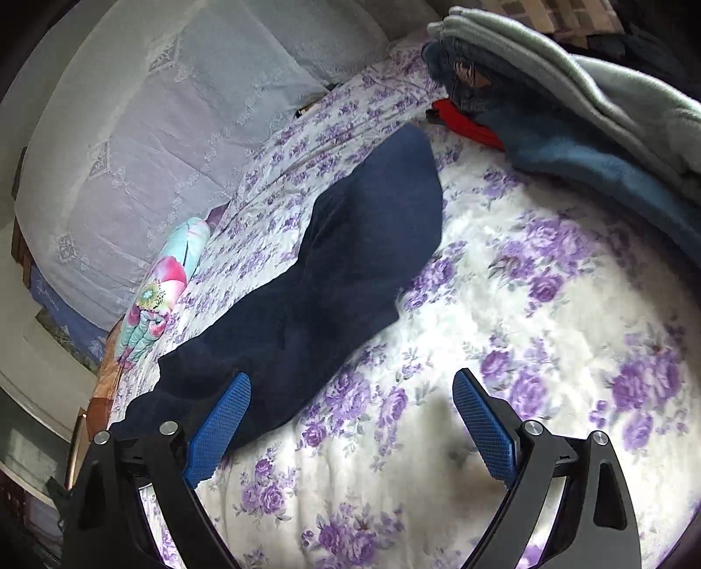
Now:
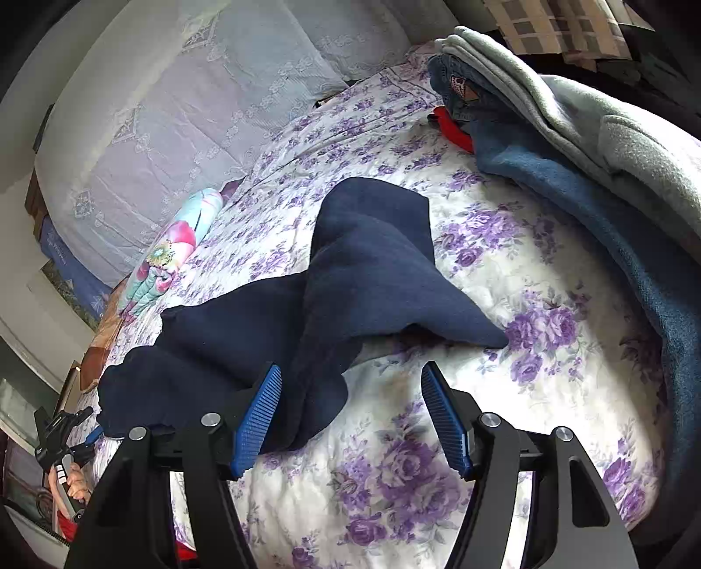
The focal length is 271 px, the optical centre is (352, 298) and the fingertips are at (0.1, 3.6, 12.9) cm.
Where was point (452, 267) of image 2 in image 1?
[527, 303]
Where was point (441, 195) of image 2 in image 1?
[481, 205]
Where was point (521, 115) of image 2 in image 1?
[556, 102]
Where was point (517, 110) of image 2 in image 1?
[552, 96]
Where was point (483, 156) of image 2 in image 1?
[520, 152]
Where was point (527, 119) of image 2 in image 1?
[568, 106]
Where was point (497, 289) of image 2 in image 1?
[594, 334]
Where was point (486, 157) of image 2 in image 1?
[525, 153]
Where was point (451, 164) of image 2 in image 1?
[476, 162]
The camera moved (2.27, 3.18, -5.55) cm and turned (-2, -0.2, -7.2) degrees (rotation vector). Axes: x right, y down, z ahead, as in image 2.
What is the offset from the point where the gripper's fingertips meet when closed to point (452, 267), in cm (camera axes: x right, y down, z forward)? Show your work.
Match in image 1: (527, 303)
Lens distortion: too large to triangulate
Estimated depth ≈ 17.2 cm
Right of the camera ≈ 6.7 cm
Down from the camera ≈ -2.1 cm
From the fingertips = (right, down, depth) − fingertips = (6.7, -2.1, 17.2) − (0.1, 3.6, 12.9) = (6.6, -5.7, 4.3) cm
If I closed now, would that point be between the fingertips? no
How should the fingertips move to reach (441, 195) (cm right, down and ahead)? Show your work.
Match in image 1: (481, 205)
Lens distortion: too large to triangulate
Estimated depth ≈ 23.4 cm
Right of the camera ≈ 8.5 cm
Down from the camera ≈ -9.8 cm
From the fingertips = (right, down, depth) − fingertips = (8.5, -9.8, 23.4) − (0.1, 3.6, 12.9) = (8.4, -13.4, 10.5) cm
If I closed now, would that point be between the fingertips? no
